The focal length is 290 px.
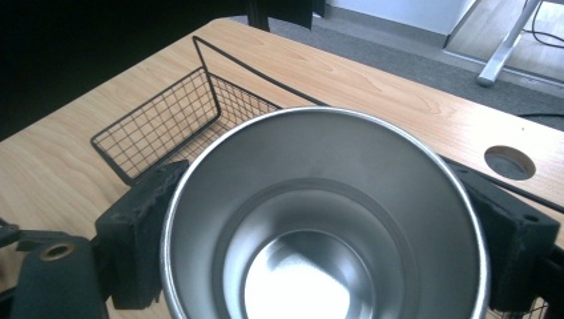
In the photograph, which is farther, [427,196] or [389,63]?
[389,63]

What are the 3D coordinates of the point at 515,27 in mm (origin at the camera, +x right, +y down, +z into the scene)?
(1148, -648, 1409)

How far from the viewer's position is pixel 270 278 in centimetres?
9.9

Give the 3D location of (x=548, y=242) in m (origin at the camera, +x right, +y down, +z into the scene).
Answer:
(0.057, 0.018, 0.062)

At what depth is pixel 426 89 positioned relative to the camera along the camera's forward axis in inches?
16.26

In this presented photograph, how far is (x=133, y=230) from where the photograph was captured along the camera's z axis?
0.063m

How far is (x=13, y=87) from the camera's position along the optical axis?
0.854 m

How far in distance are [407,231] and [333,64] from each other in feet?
1.381

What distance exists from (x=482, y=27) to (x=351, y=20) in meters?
0.745

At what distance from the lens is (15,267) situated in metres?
0.281

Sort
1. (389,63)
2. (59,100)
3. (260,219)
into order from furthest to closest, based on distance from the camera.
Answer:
(389,63) → (59,100) → (260,219)

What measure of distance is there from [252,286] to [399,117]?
1.120ft

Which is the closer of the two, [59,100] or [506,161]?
[506,161]

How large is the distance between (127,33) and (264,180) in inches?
43.96

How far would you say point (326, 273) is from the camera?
0.326 feet

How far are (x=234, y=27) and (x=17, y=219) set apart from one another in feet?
1.496

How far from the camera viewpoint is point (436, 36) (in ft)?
5.082

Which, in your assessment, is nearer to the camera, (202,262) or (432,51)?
(202,262)

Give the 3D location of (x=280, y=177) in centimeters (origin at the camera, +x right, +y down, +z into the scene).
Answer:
(0.0, 0.6, 9.5)

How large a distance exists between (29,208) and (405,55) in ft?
5.670

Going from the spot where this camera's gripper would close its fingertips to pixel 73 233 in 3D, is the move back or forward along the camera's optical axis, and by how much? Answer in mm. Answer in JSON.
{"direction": "forward", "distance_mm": 187}

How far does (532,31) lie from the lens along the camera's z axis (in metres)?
1.588

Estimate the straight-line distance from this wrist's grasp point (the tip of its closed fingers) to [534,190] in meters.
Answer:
0.317

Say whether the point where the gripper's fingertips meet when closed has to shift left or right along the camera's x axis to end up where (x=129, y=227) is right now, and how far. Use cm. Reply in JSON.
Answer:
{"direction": "left", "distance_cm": 4.2}

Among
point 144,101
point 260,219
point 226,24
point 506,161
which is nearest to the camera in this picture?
point 260,219

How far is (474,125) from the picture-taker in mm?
362

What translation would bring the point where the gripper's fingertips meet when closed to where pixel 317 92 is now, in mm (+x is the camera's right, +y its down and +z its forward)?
(43, -104, 309)
